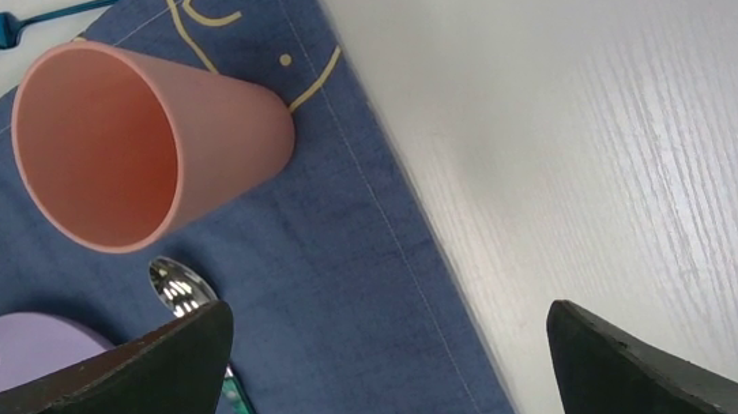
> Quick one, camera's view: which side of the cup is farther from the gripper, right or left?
left
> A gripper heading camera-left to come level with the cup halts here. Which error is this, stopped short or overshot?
stopped short
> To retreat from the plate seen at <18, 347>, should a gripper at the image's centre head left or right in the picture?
right
